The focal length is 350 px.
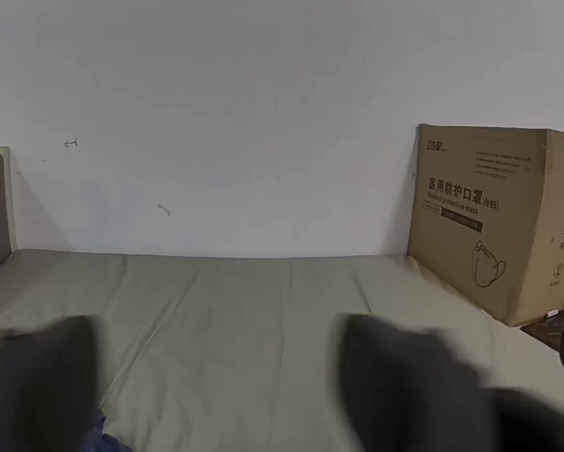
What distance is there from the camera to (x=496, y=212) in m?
0.852

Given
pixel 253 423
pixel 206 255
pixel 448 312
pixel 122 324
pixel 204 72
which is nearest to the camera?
pixel 253 423

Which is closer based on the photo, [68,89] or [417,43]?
[68,89]

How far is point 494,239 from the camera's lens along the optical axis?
0.862 meters

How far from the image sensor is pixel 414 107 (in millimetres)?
1191

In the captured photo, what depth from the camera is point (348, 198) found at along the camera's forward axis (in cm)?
122.9

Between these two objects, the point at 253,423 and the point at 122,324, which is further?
the point at 122,324

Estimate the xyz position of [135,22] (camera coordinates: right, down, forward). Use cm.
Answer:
(-46.3, -66.1, 91.3)

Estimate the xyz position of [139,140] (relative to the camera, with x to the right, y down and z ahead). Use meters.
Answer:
(-0.459, -0.273, 1.028)

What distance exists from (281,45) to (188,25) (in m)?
0.317

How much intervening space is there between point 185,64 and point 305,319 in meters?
0.842

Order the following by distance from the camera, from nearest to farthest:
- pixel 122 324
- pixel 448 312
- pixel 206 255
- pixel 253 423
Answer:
pixel 253 423 → pixel 122 324 → pixel 448 312 → pixel 206 255

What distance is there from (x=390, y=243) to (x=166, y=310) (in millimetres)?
880

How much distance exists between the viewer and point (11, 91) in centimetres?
87.5

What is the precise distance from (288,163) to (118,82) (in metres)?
0.632

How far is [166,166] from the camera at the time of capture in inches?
42.07

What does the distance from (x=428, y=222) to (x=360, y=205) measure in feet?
0.840

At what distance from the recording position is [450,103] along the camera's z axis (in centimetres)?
121.5

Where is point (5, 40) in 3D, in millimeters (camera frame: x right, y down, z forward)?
(-959, -636, 815)

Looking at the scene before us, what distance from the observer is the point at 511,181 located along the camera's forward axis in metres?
0.793

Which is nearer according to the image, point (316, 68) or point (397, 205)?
point (316, 68)

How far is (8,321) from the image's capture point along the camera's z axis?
0.601 meters

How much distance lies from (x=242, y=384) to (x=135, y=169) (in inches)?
30.86
